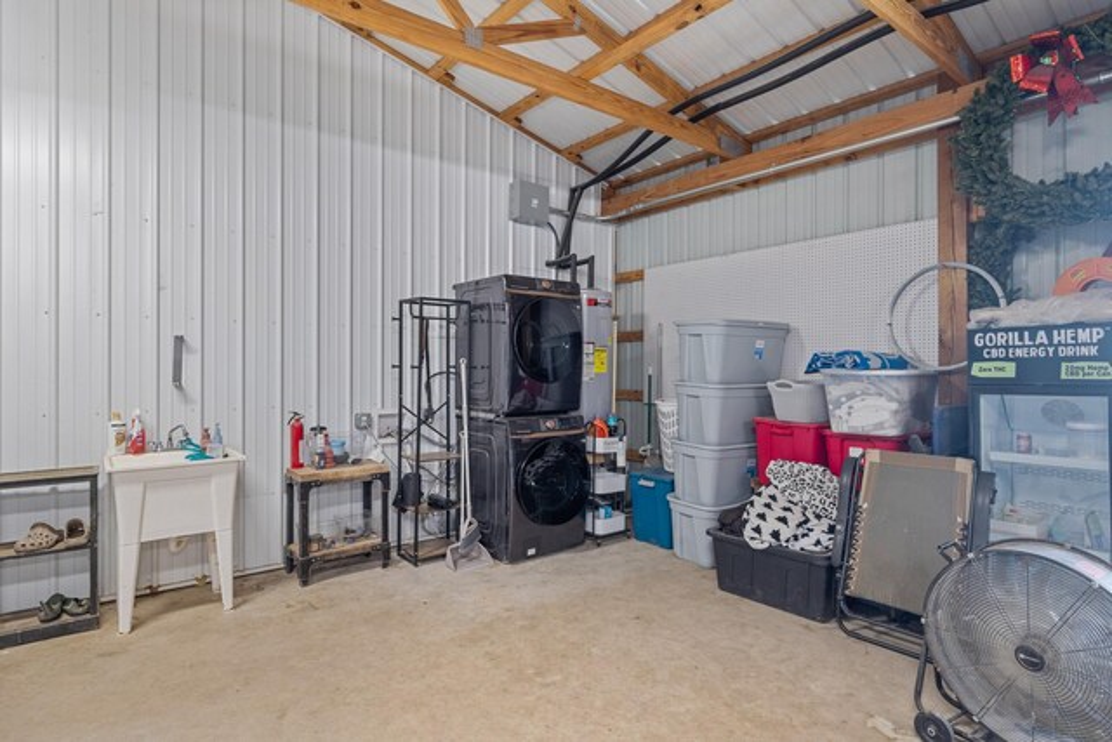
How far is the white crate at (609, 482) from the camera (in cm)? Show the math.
Opposite edges: (591, 481), (626, 481)
Actual size ≈ 25.9 cm
Size in the image = 626 - 591 = 35 px
Focal length ≈ 610 px
Distance from the camera = focal length * actual size / size in the image = 610 * 25.9 / 35 = 451.4 cm
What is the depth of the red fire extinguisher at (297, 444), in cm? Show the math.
Opposite edges: (295, 412), (297, 469)
Actual size ≈ 35.6 cm
Size in the image = sqrt((297 - 295)^2 + (469 - 412)^2) = 57 px
Distance from the camera = focal length * actual size / size in the image = 610 * 35.6 / 57 = 381.0 cm
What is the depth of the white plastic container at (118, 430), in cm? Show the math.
Opposite edges: (118, 412), (118, 454)
Actual size ≈ 22.2 cm
Size in the image = 454 - 412 = 42 px
Distance from the camera = focal length * actual size / size in the image = 610 * 22.2 / 42 = 322.4 cm
